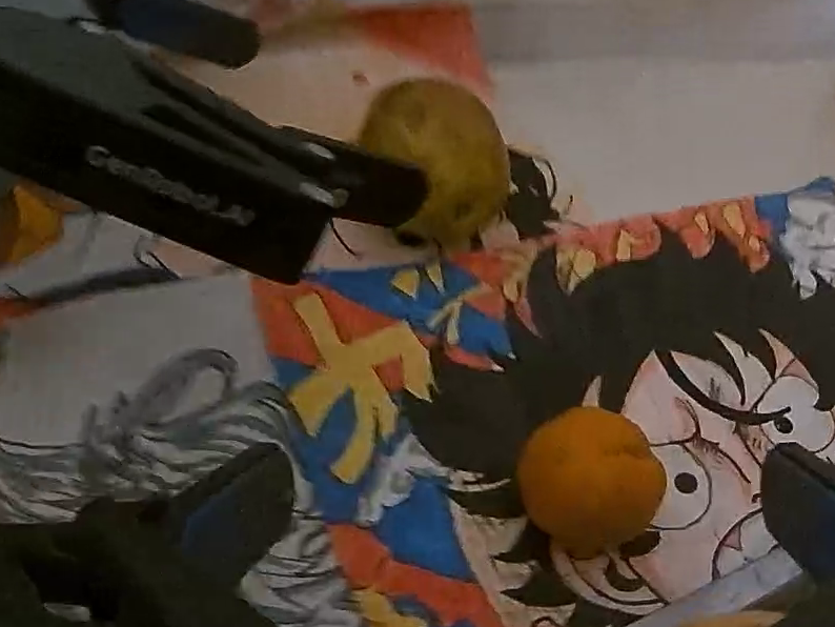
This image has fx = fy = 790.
the small orange located at (591, 481) width estimate - 0.035 m.
depth reading for the small yellow-green fruit located at (433, 124) - 0.247 m.
real distance the small orange located at (591, 481) to the small yellow-green fruit located at (433, 124) - 0.124 m.
